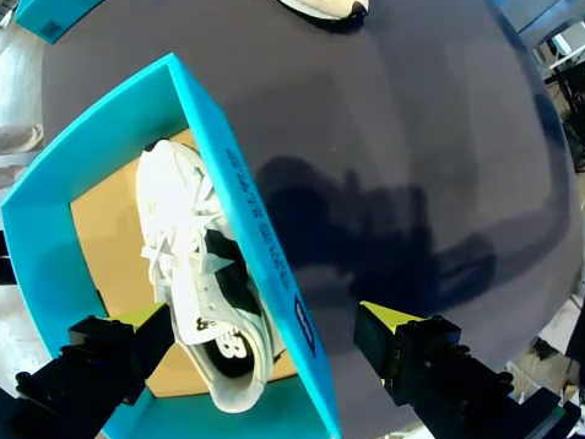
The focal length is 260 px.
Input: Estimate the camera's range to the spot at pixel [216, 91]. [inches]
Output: 11.7 in.
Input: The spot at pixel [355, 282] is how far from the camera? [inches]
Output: 12.2 in.
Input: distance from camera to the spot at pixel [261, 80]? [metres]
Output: 0.295 m.
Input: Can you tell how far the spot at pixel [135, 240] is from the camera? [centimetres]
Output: 30.2 cm.
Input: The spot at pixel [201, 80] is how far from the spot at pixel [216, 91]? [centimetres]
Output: 3.0 cm.
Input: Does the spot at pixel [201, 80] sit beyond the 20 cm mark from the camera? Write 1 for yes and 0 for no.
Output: 1
